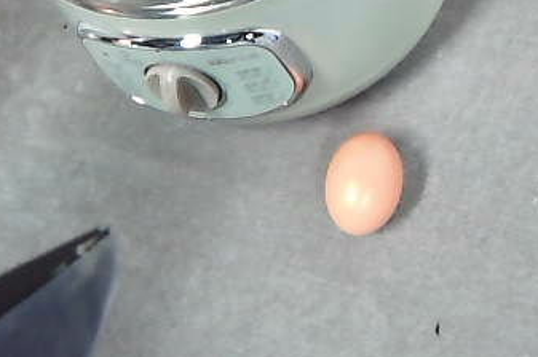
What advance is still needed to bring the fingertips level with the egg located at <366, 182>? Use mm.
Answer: 227 millimetres
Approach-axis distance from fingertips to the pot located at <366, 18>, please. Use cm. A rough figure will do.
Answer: 25 centimetres
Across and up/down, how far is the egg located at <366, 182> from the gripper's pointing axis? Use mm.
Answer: left by 6 millimetres; down by 102 millimetres
